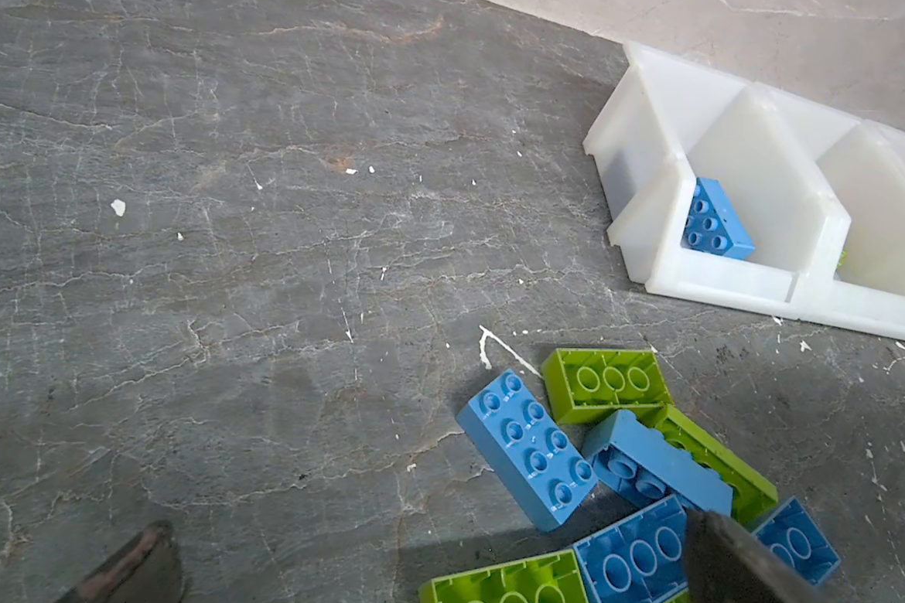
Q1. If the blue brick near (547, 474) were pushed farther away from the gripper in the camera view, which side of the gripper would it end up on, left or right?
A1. right

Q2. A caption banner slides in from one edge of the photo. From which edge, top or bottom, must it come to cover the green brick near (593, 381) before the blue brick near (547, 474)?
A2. top

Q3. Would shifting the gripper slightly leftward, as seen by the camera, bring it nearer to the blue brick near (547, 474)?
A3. no

